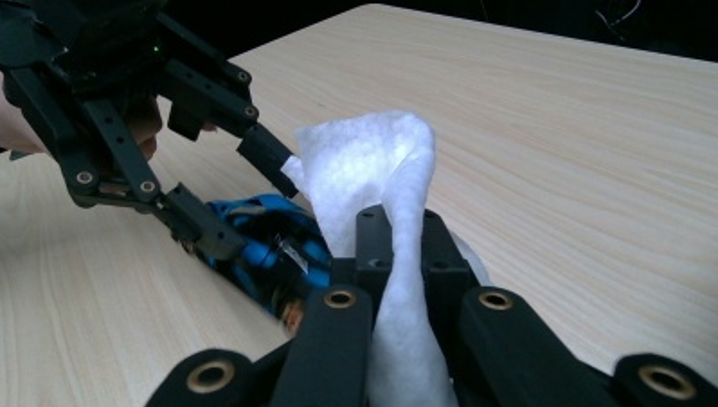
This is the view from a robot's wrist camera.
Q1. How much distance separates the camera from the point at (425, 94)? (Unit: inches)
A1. 14.7 inches

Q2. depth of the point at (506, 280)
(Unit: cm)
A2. 20.8 centimeters

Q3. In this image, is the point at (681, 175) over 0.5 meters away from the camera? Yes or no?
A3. no

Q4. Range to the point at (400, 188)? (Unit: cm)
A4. 10.3 centimeters

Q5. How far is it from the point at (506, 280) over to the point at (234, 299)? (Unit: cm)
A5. 15.2 centimeters

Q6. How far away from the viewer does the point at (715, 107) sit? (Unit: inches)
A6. 11.5 inches

